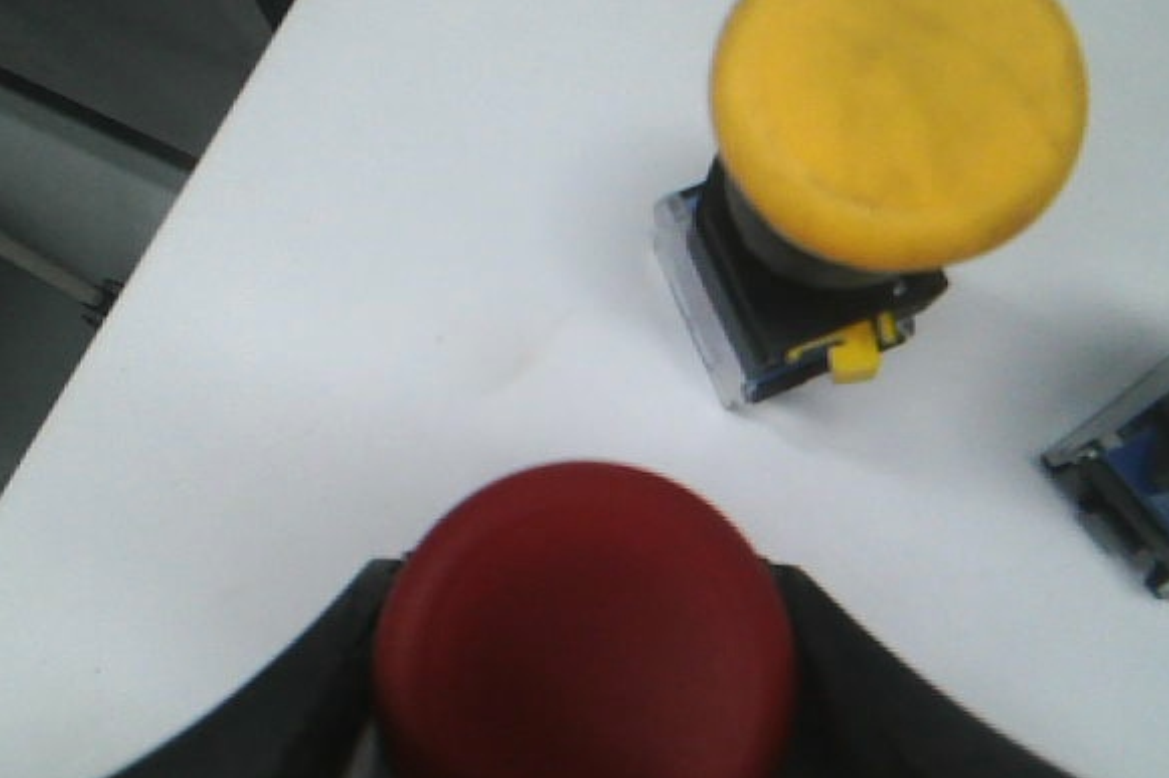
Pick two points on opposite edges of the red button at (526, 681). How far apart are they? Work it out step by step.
True size ~ 3.9 cm
Edge pixels: (375, 681), (791, 681)
Apparent size = 791 - 375 = 416 px
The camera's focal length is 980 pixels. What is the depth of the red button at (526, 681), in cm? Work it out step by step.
Depth = focal length * true size / apparent size = 980 * 3.9 / 416 = 9.2 cm
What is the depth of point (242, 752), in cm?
7.7
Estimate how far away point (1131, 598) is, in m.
0.163
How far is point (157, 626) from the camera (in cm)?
16.3
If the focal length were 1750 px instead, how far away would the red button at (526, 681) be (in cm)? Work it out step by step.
Depth = focal length * true size / apparent size = 1750 * 3.9 / 416 = 16.4 cm
